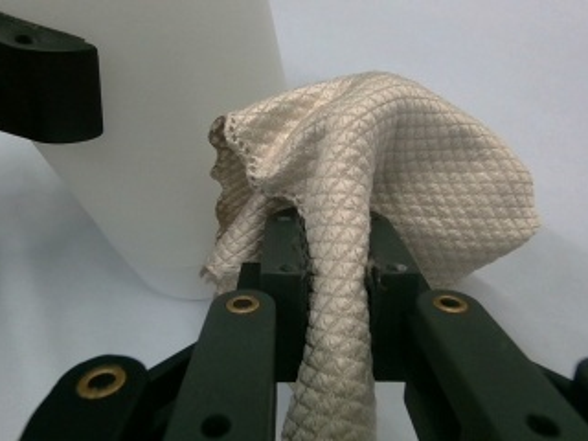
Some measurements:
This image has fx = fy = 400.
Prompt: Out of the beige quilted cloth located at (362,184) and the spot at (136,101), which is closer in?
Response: Of the beige quilted cloth located at (362,184) and the spot at (136,101), the one in front from the camera's view is the beige quilted cloth located at (362,184).

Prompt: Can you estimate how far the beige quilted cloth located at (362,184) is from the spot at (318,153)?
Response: The real-world distance between the spot at (318,153) and the beige quilted cloth located at (362,184) is approximately 1.2 centimetres.

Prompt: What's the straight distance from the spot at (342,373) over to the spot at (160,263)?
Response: The spot at (342,373) and the spot at (160,263) are 10.2 centimetres apart.

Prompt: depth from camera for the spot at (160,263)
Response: The z-distance from the camera to the spot at (160,263) is 15.3 centimetres.

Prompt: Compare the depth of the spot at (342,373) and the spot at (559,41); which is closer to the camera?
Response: Between the spot at (342,373) and the spot at (559,41), the lens is nearest to the spot at (342,373).

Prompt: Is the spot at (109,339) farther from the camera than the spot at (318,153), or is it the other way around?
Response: Of the spot at (109,339) and the spot at (318,153), the camera is farther from the spot at (109,339).

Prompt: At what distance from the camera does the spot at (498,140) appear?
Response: The estimated depth of the spot at (498,140) from the camera is 9.5 centimetres.

